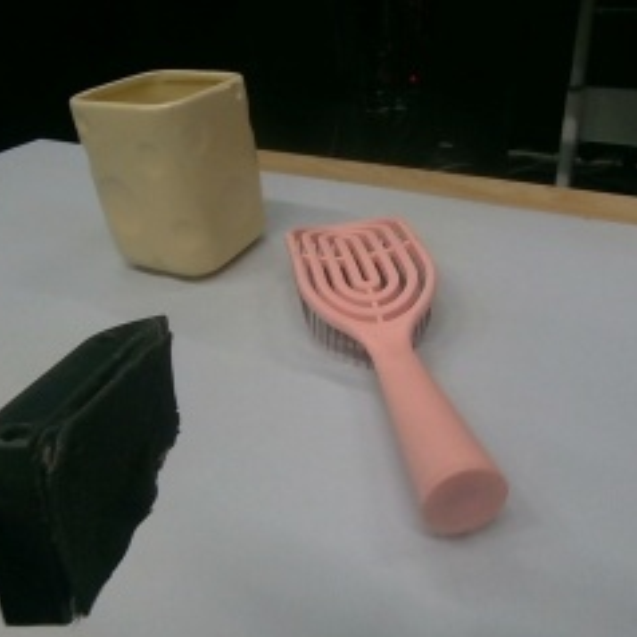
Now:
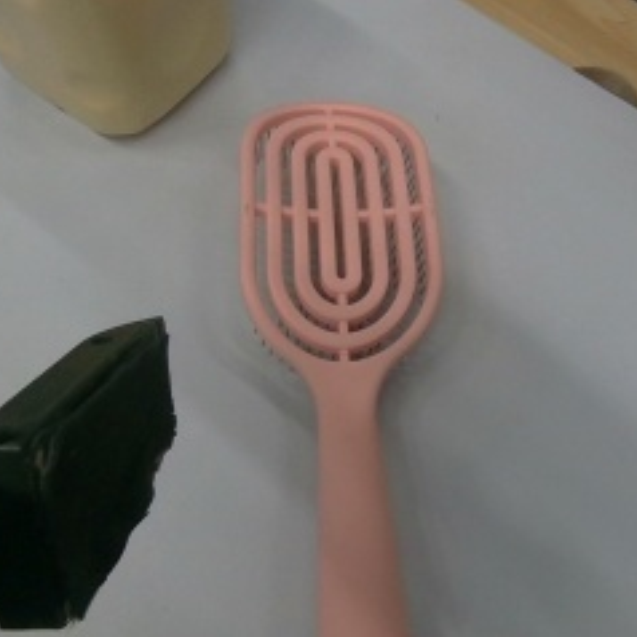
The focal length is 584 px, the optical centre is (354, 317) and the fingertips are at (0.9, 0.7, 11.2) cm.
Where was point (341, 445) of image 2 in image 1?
[393, 361]
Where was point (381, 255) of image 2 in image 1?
[390, 267]
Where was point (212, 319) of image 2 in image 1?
[279, 350]
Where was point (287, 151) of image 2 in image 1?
[316, 238]
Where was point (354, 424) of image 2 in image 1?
[400, 348]
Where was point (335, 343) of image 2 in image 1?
[372, 312]
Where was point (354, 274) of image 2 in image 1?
[375, 278]
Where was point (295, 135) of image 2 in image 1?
[319, 233]
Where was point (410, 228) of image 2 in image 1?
[406, 251]
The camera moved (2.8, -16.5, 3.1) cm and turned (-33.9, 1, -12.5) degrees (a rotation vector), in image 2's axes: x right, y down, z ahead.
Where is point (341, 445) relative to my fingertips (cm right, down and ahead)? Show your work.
Match in image 1: (393, 361)
Lens distortion: small
With the camera's turn undone = (393, 361) rotated by (33.9, -1, 12.5) degrees = (418, -3)
Disparity in y = -3 − 445 = -448 px
Pixels from centre = -3 − 317 = -320 px
Depth = (focal length × move down − pixels from centre × move ahead) ÷ disparity = (584 × (-16.5) − (-320) × 3.1) ÷ (-448) = (-9636 − (-992)) ÷ (-448) = -8644 ÷ (-448) = 19.3 cm
Right of the camera = (x − centre x) × depth ÷ focal length = (341 − 354) × 19.3 ÷ 584 = -0.4 cm
Down from the camera = (y − centre y) × depth ÷ focal length = (445 − 317) × 19.3 ÷ 584 = 4.2 cm
From the fingertips = (right, down, depth) − fingertips = (-0.4, 4.2, 19.3) − (0.9, 0.7, 11.2) = (-1.3, 3.5, 8.1) cm
Between the fingers? no
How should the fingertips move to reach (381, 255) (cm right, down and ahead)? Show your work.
Match in image 1: (390, 267)
Lens distortion: small
With the camera's turn undone = (390, 267) rotated by (33.9, -1, 12.5) degrees = (446, -136)
Disparity in y = -136 − 255 = -391 px
Pixels from centre = -136 − 317 = -453 px
Depth = (focal length × move down − pixels from centre × move ahead) ÷ disparity = (584 × (-16.5) − (-453) × 3.1) ÷ (-391) = (-9636 − (-1404.3)) ÷ (-391) = -8231.7 ÷ (-391) = 21.1 cm
Right of the camera = (x − centre x) × depth ÷ focal length = (381 − 354) × 21.1 ÷ 584 = 1.0 cm
Down from the camera = (y − centre y) × depth ÷ focal length = (255 − 317) × 21.1 ÷ 584 = -2.2 cm
From the fingertips = (right, down, depth) − fingertips = (1.0, -2.2, 21.1) − (0.9, 0.7, 11.2) = (0.1, -2.9, 9.9) cm
Between the fingers? no
